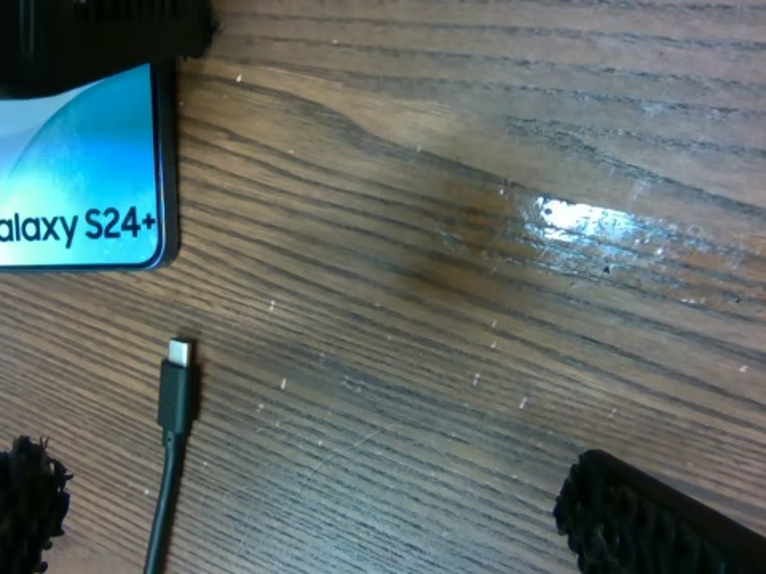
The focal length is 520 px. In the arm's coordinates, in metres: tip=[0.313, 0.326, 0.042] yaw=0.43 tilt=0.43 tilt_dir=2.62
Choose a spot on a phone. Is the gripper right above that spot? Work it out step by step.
Phone: at (67, 152)
Where the gripper would land: (370, 396)
Offset right in the picture ≈ -0.091 m
Offset up in the picture ≈ 0.068 m
Picture right, in the arm's axes = (cos(yaw), sin(yaw)) = (cos(0.43), sin(0.43)) = (0.909, 0.417)
Picture up, in the arm's axes = (-sin(yaw), cos(yaw)) = (-0.417, 0.909)
Move = offset right · picture right + offset up · picture up = -0.091 · (0.909, 0.417) + 0.068 · (-0.417, 0.909) = (-0.111, 0.024) m
Goal = tip + move = (0.313, 0.326) + (-0.111, 0.024) = (0.202, 0.350) m
Length of the move = √((-0.111)² + 0.024²) = 0.114 m
Lined up (within 0.02 m)? 0.114 ≥ 0.02, so no
